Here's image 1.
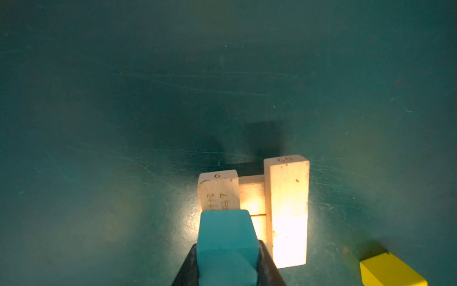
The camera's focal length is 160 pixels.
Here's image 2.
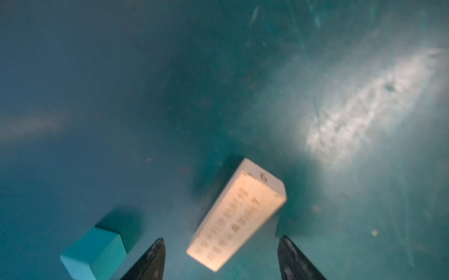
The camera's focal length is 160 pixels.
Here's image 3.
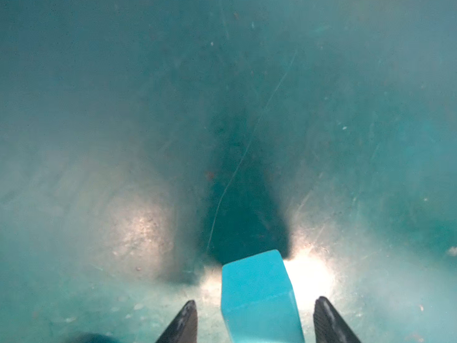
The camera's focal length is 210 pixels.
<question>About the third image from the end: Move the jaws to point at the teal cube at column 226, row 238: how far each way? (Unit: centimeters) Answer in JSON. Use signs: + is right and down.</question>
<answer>{"right_cm": 0.1, "down_cm": -1.9}</answer>
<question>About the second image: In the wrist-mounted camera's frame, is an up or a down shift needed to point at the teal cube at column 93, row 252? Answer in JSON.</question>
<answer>{"answer": "down"}</answer>
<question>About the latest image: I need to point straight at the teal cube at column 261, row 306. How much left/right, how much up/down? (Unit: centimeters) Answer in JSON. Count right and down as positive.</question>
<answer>{"right_cm": 0.3, "down_cm": -1.4}</answer>
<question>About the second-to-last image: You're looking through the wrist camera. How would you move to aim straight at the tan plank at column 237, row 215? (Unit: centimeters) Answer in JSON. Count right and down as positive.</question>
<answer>{"right_cm": 0.9, "down_cm": -2.5}</answer>
